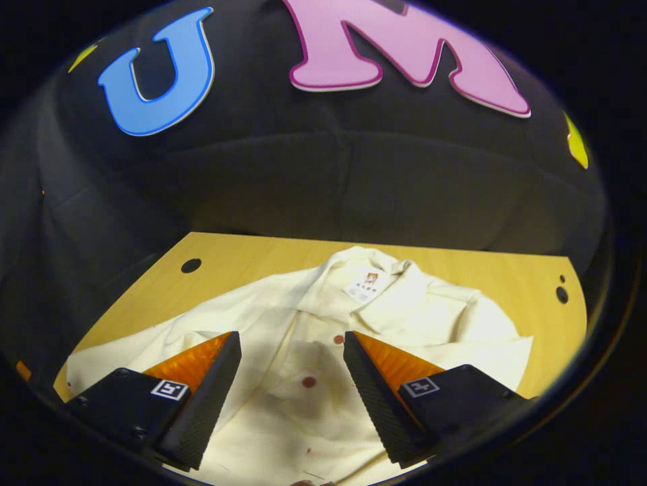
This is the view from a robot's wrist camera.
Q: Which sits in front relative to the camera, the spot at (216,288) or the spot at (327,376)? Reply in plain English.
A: The spot at (327,376), I think.
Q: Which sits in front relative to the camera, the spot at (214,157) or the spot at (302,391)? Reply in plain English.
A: The spot at (302,391), I think.
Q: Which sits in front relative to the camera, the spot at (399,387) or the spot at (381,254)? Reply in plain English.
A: The spot at (399,387), I think.
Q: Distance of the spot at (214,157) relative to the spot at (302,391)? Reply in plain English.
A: Around 446 millimetres, point to point.
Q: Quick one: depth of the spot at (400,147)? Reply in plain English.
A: I'd say 289 millimetres.
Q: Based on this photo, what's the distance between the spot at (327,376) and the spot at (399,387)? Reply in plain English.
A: 180 millimetres or so.
